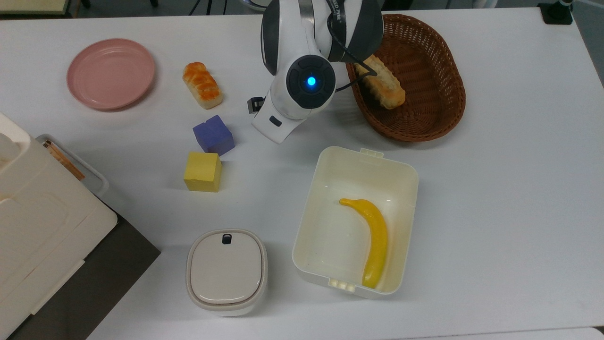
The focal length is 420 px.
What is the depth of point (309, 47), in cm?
57.1
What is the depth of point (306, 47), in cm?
57.0
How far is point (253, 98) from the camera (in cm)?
80.0
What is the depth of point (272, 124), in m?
0.710
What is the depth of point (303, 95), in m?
0.571
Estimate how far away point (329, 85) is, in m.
0.575
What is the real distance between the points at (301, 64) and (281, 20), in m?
0.080
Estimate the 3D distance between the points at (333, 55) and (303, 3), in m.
0.086
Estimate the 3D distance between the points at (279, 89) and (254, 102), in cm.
22.2
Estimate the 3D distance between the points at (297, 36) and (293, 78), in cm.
6.3
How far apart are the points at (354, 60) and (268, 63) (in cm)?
13.4
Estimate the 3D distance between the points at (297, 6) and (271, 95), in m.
0.145
